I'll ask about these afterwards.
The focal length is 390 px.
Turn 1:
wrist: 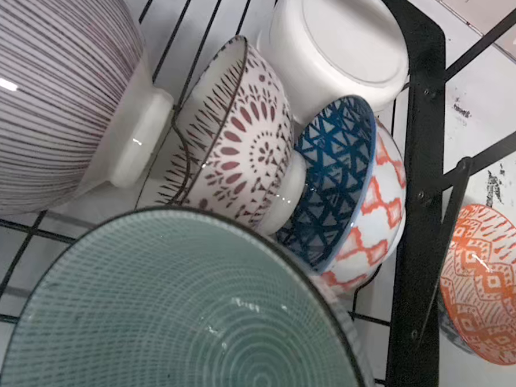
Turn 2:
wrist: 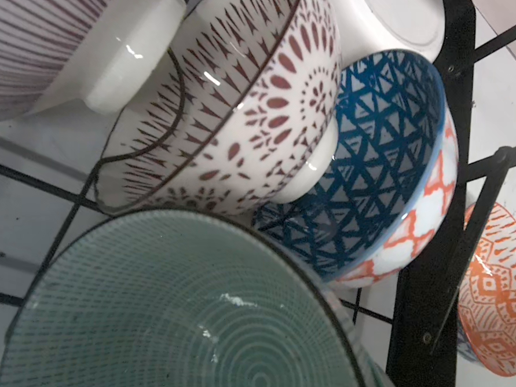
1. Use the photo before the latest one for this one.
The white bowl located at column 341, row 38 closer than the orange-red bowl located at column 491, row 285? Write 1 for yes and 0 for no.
1
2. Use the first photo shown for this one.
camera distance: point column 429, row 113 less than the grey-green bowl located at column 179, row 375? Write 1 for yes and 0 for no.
0
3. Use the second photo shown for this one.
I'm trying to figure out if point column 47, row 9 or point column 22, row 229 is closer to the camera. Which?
Point column 47, row 9 is nearer the lens.
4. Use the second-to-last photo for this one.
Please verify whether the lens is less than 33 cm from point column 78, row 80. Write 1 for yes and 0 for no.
1
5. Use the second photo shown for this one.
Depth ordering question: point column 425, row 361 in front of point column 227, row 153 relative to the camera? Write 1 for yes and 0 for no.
0
